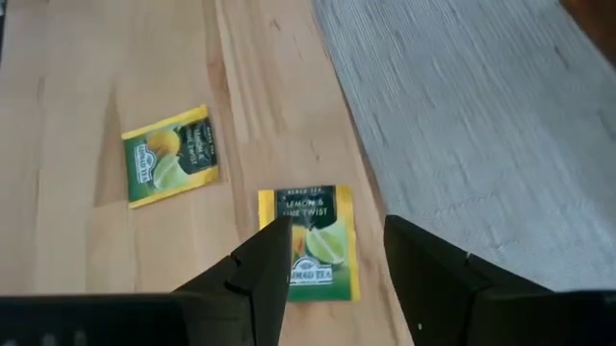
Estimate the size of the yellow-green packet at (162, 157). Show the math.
Actual span ≈ 7.5 cm
Endpoints: (126, 170), (214, 141)
Apparent span = √((214 - 126)² + (170 - 141)²) = 93 px
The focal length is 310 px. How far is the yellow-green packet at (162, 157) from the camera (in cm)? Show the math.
Distance from the camera = focal length · actual span / apparent span = 310 · 7.5 / 93 = 25.0 cm
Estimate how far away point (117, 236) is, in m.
0.229
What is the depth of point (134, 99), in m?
0.265
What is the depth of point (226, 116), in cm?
24.5
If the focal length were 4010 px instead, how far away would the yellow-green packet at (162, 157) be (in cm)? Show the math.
Distance from the camera = focal length · actual span / apparent span = 4010 · 7.5 / 93 = 323.4 cm
